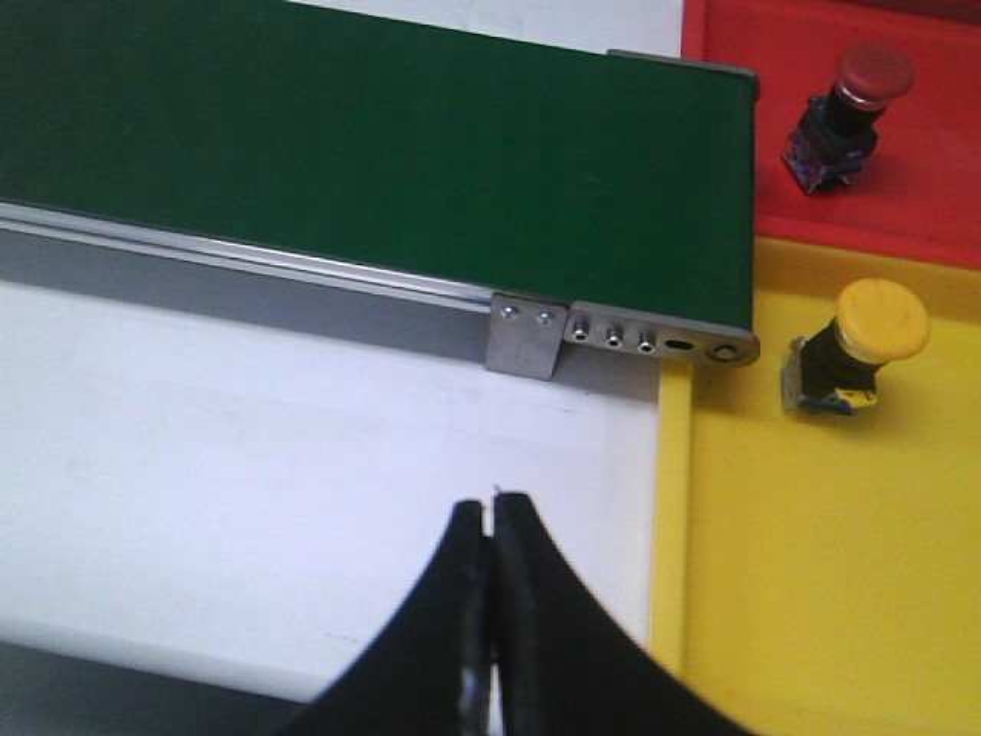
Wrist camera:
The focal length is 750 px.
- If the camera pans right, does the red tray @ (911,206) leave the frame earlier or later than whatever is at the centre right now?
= later
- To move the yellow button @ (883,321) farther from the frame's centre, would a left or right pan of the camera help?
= left
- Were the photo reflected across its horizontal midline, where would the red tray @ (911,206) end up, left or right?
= right
